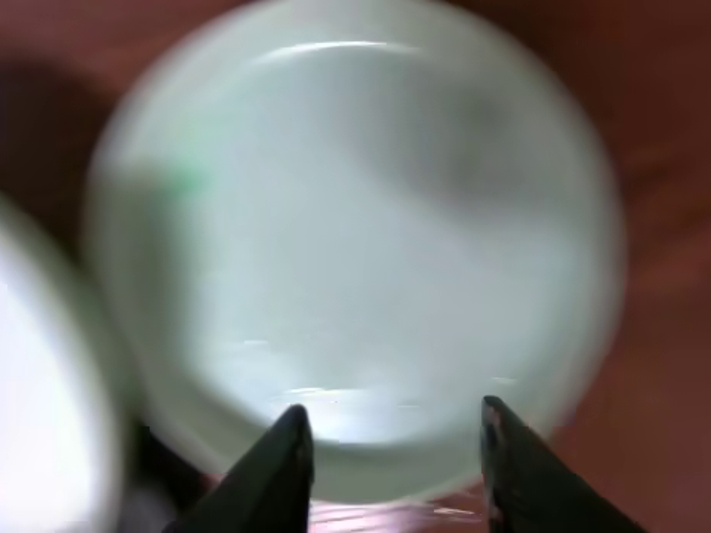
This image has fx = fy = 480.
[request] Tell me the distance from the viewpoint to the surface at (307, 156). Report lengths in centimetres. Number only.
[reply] 18.8
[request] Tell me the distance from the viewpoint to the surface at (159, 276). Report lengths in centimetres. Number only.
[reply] 19.9
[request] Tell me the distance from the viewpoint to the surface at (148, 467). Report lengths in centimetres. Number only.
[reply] 21.0
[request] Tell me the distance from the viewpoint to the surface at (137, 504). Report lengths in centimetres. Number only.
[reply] 21.0
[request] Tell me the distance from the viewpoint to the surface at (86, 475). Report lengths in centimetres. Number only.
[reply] 19.2
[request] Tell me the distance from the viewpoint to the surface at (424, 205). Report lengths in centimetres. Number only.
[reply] 18.3
